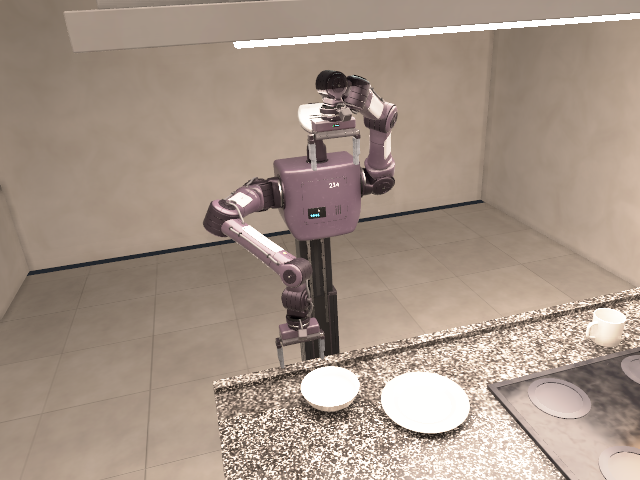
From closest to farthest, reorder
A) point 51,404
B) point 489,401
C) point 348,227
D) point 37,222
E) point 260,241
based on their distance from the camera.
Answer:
1. point 260,241
2. point 489,401
3. point 348,227
4. point 51,404
5. point 37,222

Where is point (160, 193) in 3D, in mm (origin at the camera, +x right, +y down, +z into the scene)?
(-1495, -436, 4651)

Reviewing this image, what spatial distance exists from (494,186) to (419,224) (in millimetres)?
985

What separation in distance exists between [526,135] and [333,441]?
4.132m

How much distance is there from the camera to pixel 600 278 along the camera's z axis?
3.900 meters

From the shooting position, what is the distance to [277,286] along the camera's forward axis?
4.076 metres

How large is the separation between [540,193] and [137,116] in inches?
146.72

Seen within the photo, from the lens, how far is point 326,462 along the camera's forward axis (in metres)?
1.319

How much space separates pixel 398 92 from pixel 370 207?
1204 millimetres

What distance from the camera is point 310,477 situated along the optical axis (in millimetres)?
1279

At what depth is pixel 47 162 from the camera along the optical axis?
4.290m

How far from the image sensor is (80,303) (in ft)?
13.138

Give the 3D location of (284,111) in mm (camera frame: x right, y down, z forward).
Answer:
(-334, -1209, 4667)

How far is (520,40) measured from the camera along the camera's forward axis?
4567 mm

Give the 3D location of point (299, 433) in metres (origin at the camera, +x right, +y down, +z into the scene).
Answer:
(-0.059, 0.552, 1.416)

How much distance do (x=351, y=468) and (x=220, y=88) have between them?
12.540 feet

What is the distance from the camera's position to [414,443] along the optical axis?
1360 mm

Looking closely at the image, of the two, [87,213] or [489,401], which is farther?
[87,213]

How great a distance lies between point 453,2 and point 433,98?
4666 mm

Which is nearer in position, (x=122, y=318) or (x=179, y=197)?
(x=122, y=318)

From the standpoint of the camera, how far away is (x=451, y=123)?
517.8cm

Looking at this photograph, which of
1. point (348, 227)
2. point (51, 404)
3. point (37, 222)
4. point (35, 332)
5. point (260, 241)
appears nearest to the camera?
point (260, 241)

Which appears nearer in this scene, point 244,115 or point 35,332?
point 35,332
